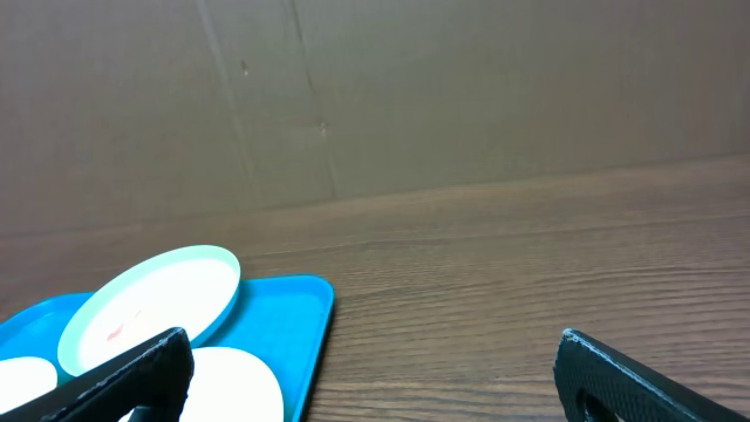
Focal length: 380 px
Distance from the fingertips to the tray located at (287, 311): three hundred thirty-one millimetres.
